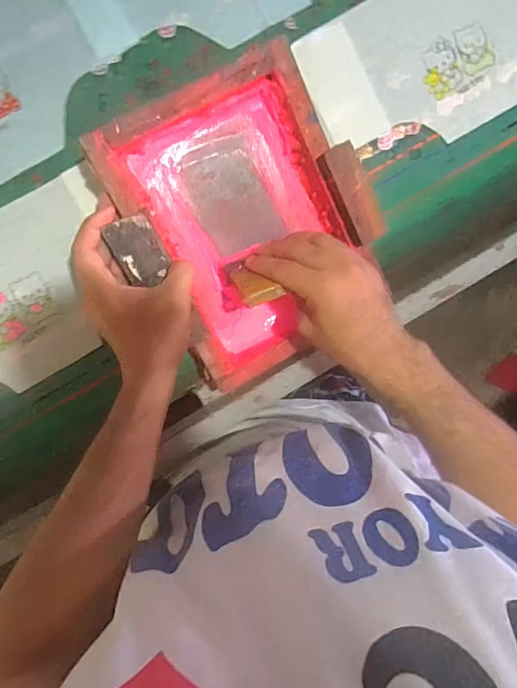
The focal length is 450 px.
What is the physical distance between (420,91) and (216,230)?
0.891 ft

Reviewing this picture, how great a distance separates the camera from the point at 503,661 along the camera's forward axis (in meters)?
0.177

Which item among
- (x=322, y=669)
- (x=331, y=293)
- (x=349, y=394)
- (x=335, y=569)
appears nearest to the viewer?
(x=322, y=669)

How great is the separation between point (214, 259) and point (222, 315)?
59mm

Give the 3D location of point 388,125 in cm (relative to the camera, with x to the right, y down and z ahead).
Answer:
(14.2, -23.8, 47.9)

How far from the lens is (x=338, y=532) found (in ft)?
0.897

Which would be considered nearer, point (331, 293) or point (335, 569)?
point (335, 569)

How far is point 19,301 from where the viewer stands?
0.463 meters

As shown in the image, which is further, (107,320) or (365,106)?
(365,106)

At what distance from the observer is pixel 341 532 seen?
273 millimetres

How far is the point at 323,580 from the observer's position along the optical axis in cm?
23.8

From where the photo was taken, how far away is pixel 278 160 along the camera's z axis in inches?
17.85

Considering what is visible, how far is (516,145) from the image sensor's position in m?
0.497

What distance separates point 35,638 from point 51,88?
18.69 inches

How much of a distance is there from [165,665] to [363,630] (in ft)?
0.308

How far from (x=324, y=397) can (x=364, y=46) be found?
0.410 m

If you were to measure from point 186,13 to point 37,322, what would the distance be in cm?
34.9

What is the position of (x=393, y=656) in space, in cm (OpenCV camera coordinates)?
(5.7, 13.1, 19.1)

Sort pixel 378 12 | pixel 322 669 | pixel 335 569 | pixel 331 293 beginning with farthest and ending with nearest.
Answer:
pixel 378 12
pixel 331 293
pixel 335 569
pixel 322 669

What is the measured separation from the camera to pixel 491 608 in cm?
19.7

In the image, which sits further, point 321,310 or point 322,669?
point 321,310

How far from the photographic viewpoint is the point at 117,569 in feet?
1.139

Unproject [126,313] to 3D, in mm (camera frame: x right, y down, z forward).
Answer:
(-109, -26, 370)
